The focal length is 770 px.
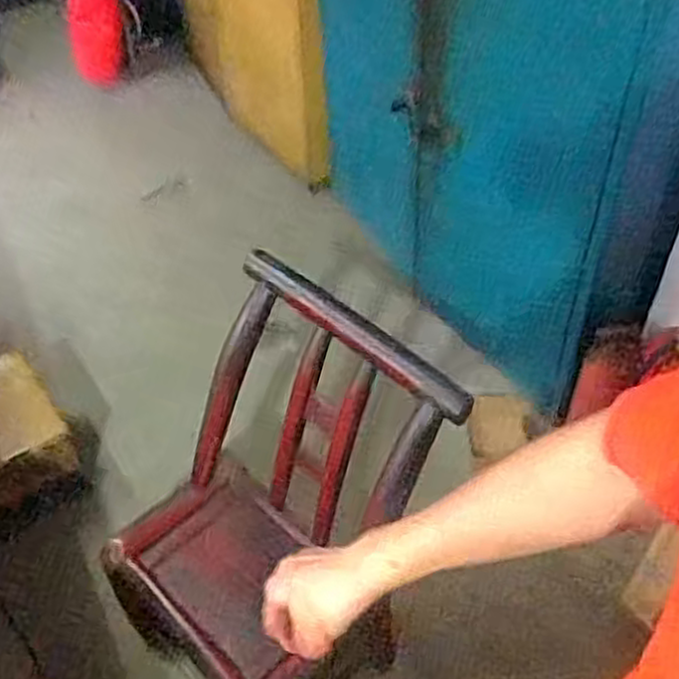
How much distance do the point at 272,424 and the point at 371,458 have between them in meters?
0.552

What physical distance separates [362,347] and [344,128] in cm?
85.3

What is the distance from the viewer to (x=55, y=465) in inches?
61.74

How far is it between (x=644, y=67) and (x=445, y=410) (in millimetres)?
681

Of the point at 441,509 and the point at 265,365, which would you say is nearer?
the point at 441,509

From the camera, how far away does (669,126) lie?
1314mm

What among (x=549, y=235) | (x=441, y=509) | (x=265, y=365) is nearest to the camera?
(x=441, y=509)

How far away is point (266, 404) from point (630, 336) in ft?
2.553

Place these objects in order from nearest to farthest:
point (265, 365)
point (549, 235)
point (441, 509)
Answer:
point (441, 509), point (549, 235), point (265, 365)

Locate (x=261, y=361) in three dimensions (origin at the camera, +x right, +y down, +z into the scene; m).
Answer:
(-0.178, 0.056, 1.771)

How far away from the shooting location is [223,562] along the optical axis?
118.7 centimetres

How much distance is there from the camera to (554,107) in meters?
1.318

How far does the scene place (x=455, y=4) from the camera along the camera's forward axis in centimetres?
126.4

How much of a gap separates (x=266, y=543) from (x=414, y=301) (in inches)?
36.13

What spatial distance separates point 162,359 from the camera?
7.618ft

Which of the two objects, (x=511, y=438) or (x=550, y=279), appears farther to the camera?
(x=511, y=438)

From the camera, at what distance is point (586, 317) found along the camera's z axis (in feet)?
5.044

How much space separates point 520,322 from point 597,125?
48.7cm

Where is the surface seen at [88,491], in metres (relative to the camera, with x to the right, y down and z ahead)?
(-0.530, 0.326, 1.607)

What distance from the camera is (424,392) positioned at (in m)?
0.946

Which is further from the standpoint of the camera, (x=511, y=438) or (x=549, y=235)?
(x=511, y=438)

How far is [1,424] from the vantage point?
1.528m

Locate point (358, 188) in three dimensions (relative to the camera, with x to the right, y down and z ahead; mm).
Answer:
(44, -340, 1796)
